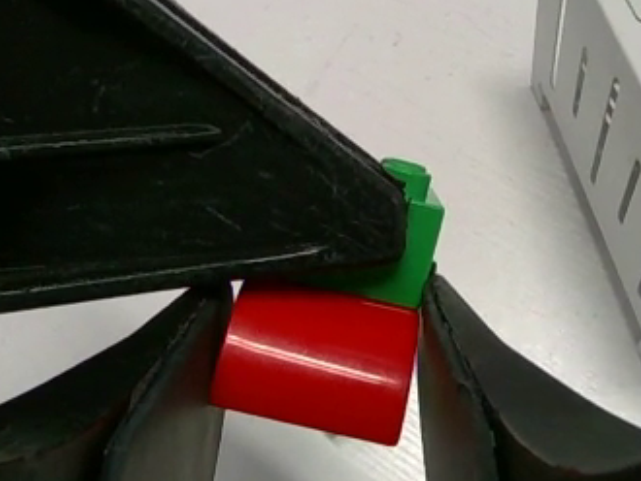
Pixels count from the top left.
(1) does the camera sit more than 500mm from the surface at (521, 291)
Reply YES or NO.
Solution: NO.
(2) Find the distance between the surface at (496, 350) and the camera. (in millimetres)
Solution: 105
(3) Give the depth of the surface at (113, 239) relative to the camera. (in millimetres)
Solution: 126
